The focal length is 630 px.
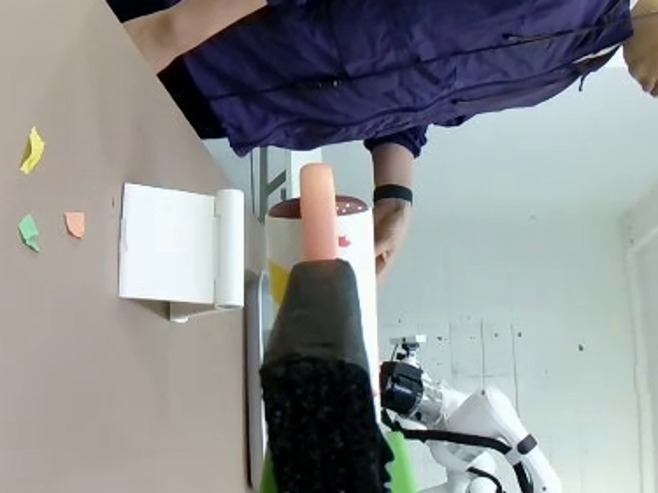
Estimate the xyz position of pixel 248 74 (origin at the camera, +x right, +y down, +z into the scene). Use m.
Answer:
(-0.107, -0.233, 0.831)

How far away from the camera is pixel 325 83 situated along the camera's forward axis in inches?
33.20

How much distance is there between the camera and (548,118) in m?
3.448

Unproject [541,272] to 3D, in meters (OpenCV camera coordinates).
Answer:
(1.531, 0.169, 4.397)

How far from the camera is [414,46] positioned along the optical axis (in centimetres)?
80.7

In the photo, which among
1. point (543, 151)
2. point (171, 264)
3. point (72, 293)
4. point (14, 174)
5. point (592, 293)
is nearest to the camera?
point (14, 174)

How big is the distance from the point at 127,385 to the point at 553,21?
691mm

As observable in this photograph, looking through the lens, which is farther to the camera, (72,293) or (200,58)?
(200,58)

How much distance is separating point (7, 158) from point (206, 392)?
1.423 ft

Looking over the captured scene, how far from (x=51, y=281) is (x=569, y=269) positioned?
438.9 centimetres

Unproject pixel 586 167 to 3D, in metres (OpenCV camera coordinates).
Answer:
(1.623, -0.523, 3.773)

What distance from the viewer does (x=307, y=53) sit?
0.812 m

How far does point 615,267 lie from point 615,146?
1.117 m

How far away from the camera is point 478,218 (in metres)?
4.640

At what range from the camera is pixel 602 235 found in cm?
435.3

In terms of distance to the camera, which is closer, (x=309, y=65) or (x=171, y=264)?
(x=171, y=264)

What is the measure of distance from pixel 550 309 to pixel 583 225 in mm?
683

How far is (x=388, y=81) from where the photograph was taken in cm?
84.9

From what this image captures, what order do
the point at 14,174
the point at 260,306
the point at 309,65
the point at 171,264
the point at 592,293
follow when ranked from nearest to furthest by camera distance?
the point at 14,174
the point at 171,264
the point at 309,65
the point at 260,306
the point at 592,293

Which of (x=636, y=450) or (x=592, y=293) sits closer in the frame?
(x=636, y=450)

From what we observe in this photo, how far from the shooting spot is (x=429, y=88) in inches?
34.02

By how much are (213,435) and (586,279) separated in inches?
160.77

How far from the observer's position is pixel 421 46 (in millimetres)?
808
